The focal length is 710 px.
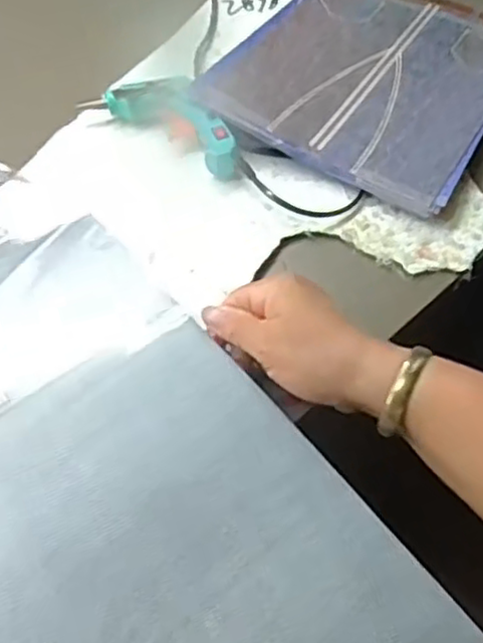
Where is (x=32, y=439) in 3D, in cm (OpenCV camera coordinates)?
(-11.9, 6.7, 40.6)

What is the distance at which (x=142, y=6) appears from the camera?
2.629ft

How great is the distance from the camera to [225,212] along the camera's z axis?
0.553 m

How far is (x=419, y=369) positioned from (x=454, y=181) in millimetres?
221

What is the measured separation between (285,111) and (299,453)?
313 millimetres

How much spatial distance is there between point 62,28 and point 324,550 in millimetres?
661

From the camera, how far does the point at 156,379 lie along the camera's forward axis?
16.70 inches

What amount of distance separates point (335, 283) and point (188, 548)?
23.0cm

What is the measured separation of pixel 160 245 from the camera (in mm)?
531

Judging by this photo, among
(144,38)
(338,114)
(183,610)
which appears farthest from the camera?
(144,38)

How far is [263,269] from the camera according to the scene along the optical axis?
1.731 ft

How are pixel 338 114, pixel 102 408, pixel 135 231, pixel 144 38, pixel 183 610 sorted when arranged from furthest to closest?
1. pixel 144 38
2. pixel 338 114
3. pixel 135 231
4. pixel 102 408
5. pixel 183 610

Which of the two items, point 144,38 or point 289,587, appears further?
point 144,38

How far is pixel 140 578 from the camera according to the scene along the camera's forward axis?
0.375 m

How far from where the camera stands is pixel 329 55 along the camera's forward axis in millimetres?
644

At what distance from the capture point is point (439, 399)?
37.4cm

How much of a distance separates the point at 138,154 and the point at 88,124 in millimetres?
68

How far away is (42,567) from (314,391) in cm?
17.5

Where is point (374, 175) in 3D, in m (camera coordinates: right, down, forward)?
(0.103, -0.114, 0.553)

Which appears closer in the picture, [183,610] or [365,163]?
[183,610]

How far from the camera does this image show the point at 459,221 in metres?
0.554

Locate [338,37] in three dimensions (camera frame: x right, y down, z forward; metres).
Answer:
(0.090, -0.260, 0.660)

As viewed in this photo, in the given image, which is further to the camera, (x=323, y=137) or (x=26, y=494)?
(x=323, y=137)
